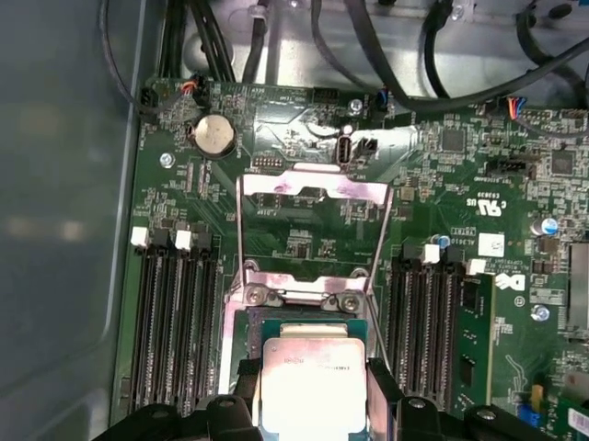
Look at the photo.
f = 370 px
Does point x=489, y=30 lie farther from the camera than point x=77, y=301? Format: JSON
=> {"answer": true}
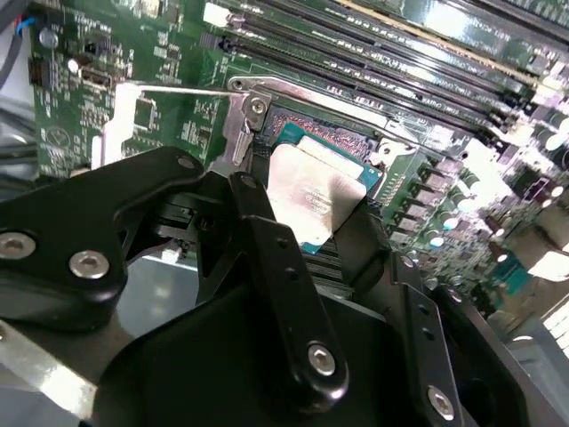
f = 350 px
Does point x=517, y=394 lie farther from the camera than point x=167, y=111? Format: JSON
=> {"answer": false}
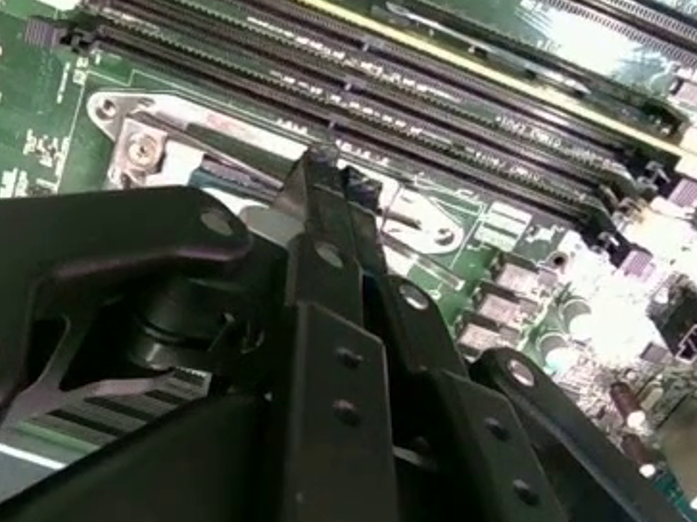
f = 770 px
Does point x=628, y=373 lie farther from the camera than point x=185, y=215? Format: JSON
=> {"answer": true}
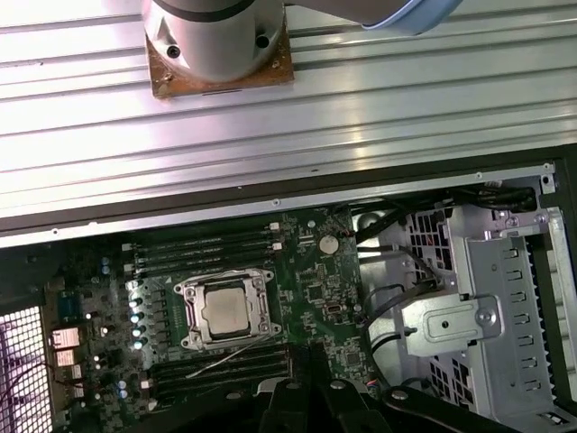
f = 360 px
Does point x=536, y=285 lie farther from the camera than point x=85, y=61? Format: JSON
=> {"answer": false}
